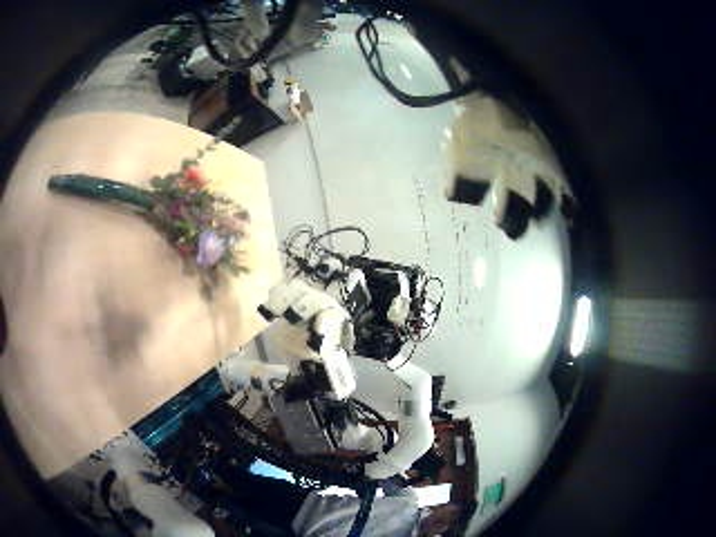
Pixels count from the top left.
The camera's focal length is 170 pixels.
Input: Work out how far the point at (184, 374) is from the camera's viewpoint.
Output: around 358 millimeters
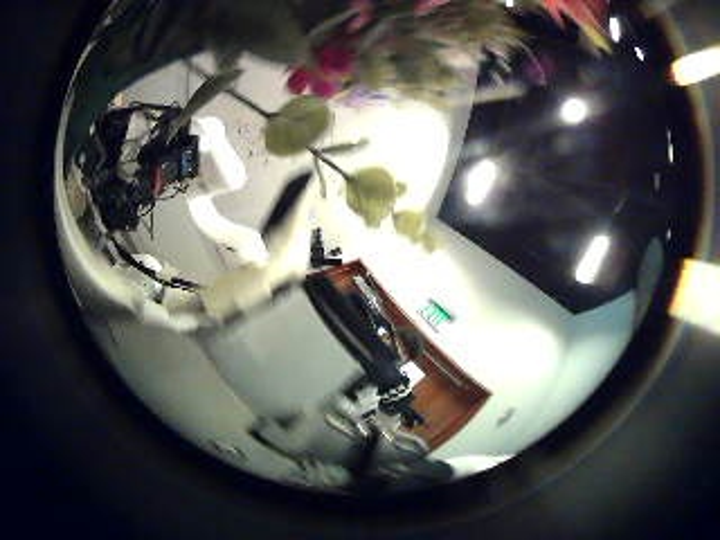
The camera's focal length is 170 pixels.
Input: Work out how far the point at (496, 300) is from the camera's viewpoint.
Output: around 1191 millimeters
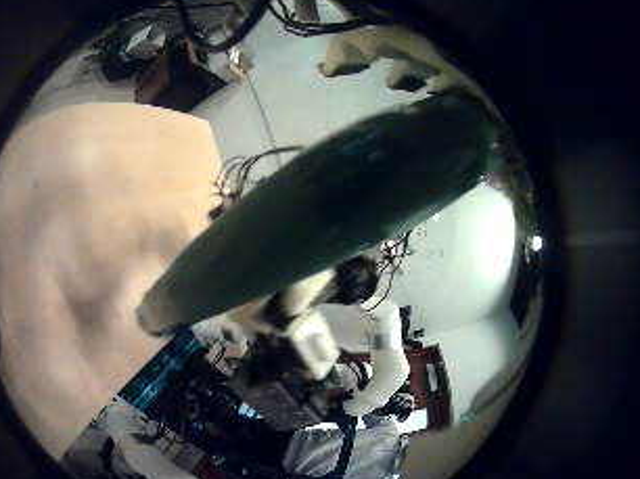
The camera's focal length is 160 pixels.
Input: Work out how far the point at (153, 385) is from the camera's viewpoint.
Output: around 133 millimeters
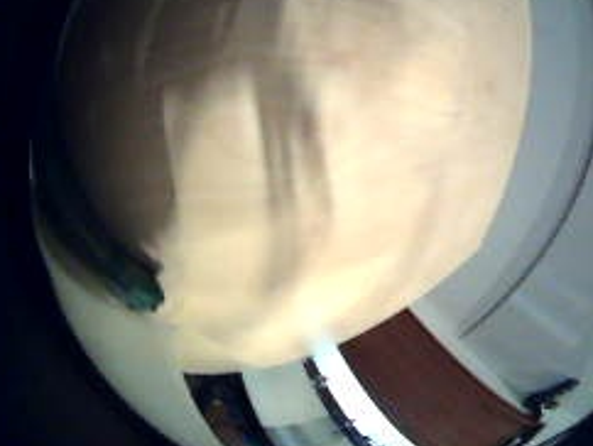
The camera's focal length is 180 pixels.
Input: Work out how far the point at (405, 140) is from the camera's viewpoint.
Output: around 62 millimeters
